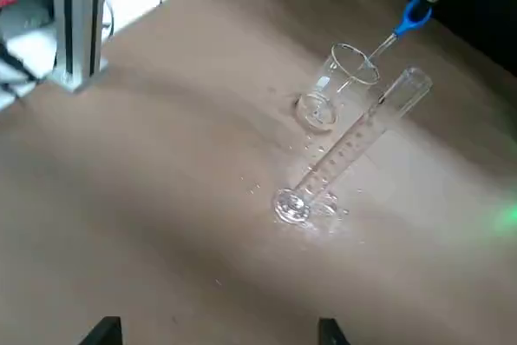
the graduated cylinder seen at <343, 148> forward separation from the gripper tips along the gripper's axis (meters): 0.271
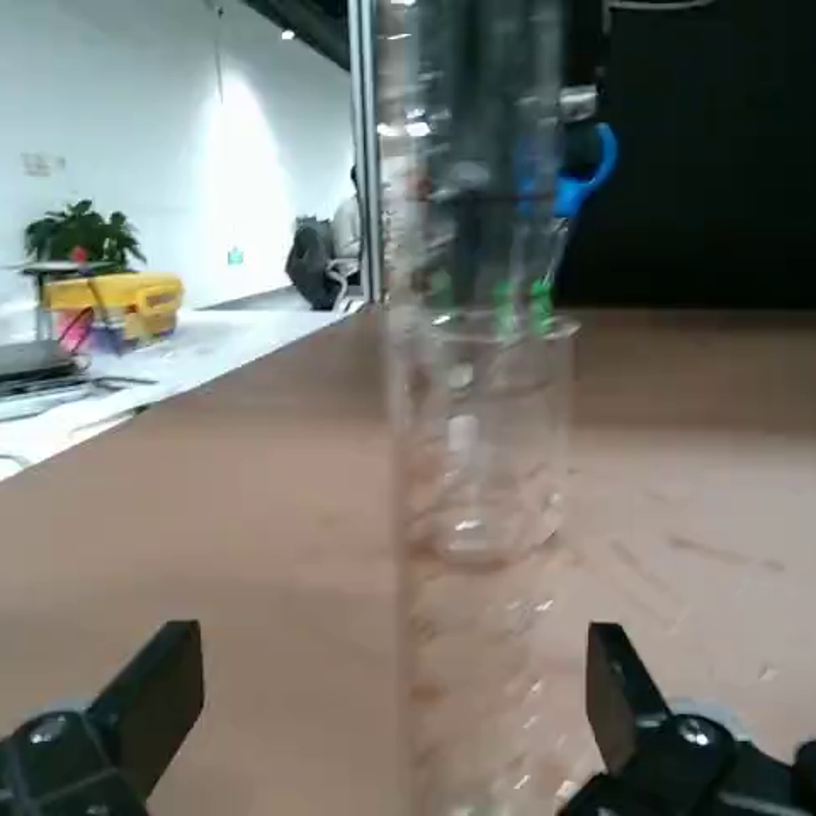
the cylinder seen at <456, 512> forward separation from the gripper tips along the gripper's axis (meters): 0.243
